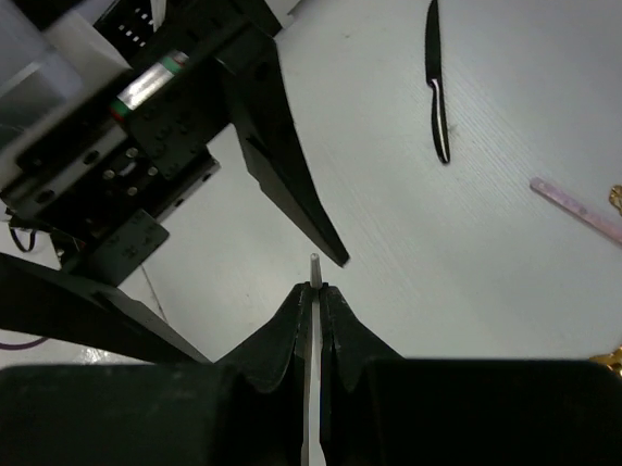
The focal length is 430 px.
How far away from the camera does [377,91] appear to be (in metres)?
0.529

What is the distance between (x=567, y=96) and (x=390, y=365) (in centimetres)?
52.1

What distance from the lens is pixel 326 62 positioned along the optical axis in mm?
560

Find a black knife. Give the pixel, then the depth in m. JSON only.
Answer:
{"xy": [437, 95], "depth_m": 0.498}

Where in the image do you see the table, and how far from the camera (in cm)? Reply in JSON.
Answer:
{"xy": [537, 73], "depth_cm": 46.6}

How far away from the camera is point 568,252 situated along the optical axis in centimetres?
42.9

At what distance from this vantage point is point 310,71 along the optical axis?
0.566 meters

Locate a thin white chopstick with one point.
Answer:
(314, 268)

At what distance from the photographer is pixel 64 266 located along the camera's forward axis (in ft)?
0.613

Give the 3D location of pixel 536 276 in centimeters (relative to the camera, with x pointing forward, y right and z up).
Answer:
(43.6, 23.2, -4.5)

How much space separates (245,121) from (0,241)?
724 mm

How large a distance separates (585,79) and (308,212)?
0.408m

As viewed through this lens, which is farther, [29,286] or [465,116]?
[465,116]

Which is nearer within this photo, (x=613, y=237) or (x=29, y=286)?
(x=29, y=286)

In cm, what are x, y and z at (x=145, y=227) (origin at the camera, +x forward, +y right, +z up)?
(21.0, -8.1, 0.3)

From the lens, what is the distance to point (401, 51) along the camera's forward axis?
1.725ft

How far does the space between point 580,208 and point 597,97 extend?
0.401 ft

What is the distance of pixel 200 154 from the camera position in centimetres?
22.3

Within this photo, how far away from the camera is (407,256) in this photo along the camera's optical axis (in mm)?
485

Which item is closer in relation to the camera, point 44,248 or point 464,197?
point 464,197
